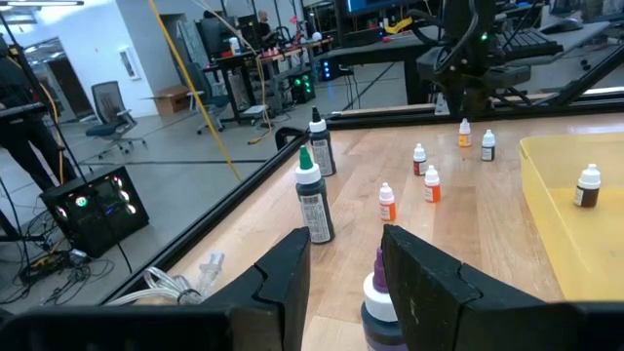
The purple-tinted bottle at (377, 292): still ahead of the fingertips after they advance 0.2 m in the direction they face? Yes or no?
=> no
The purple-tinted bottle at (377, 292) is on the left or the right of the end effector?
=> right
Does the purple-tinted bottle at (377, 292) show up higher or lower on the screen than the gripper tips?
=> lower
